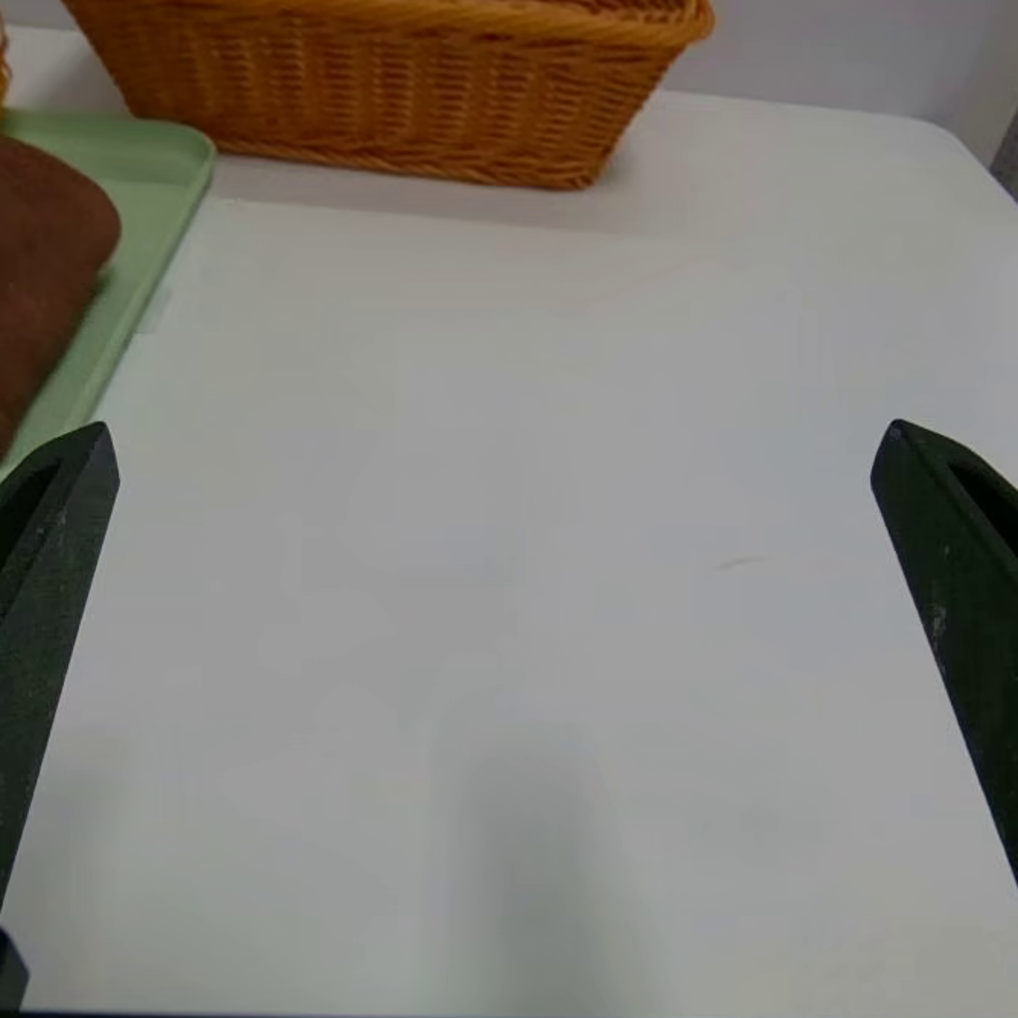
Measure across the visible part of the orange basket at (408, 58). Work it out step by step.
True size ≈ 24.2 cm
Edge pixels: (104, 65), (668, 65)
Apparent size = 668 - 104 = 564 px
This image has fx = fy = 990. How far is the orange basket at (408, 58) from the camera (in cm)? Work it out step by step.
Distance from the camera = focal length · true size / apparent size = 990 · 24.2 / 564 = 42.5 cm
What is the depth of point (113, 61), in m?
0.430
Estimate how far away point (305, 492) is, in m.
0.294
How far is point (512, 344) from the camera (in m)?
0.360
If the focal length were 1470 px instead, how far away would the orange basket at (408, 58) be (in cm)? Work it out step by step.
Distance from the camera = focal length · true size / apparent size = 1470 · 24.2 / 564 = 63.1 cm
